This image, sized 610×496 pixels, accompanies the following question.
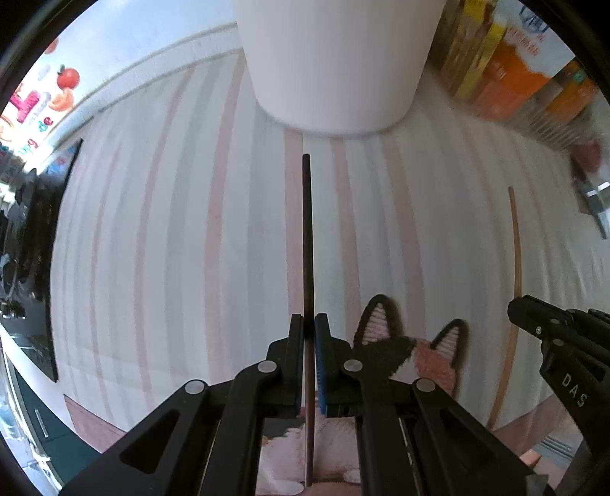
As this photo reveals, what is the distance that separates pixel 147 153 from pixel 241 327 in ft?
0.67

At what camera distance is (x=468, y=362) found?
0.446 feet

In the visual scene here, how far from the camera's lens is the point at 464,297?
14.5 cm

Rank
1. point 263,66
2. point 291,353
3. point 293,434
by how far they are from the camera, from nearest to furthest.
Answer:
point 291,353 → point 263,66 → point 293,434

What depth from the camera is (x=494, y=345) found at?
0.14m

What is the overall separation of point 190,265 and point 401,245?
0.15 m

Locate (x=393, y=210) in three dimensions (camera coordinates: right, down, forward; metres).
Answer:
(0.061, -0.037, 0.158)

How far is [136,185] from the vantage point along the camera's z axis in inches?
6.92

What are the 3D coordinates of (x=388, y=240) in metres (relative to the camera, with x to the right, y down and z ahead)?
(0.055, -0.015, 0.154)

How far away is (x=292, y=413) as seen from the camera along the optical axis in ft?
0.20

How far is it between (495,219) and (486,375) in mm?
133

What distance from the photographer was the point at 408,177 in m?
0.16

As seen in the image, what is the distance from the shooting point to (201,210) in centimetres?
16.6

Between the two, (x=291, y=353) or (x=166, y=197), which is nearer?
(x=291, y=353)

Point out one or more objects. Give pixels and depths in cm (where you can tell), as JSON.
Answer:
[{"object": "black chopstick", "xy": [307, 237]}, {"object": "white tub", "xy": [336, 65], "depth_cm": 10.0}]

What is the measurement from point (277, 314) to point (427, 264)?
0.361ft

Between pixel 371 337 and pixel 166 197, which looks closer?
pixel 371 337

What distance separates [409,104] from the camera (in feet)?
0.53
